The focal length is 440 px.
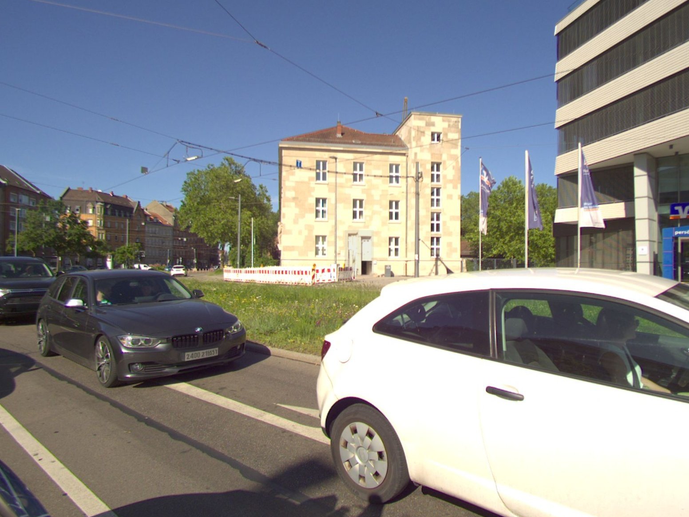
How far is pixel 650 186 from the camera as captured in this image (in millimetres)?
27999

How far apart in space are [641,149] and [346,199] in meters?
24.0

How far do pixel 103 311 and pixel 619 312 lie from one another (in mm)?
5708

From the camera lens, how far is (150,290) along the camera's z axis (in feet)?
25.1

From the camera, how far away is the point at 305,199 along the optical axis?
42009mm

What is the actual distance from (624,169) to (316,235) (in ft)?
83.4

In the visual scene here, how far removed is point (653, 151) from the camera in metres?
27.3

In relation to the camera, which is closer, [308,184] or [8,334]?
[8,334]

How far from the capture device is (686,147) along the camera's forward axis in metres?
26.3

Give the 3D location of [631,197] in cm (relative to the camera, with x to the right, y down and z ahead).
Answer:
(2006, -410, 3043)

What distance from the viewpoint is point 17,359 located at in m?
7.23

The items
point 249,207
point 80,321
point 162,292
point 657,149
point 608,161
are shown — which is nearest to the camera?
point 80,321

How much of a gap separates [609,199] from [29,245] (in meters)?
81.0

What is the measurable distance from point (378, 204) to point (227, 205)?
33.2 m

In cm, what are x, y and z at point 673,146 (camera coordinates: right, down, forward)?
(1994, -657, 2634)

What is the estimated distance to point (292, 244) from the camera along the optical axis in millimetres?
41755

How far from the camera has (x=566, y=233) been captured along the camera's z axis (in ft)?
122

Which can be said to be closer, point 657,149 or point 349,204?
point 657,149

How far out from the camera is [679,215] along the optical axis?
91.7 feet

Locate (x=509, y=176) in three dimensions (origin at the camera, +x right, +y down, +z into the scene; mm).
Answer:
(25871, -12396, 68837)

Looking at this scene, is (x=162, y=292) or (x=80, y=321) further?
(x=162, y=292)

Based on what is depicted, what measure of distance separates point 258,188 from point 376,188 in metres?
30.8

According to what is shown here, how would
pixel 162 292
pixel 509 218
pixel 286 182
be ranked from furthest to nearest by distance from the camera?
pixel 509 218 > pixel 286 182 > pixel 162 292
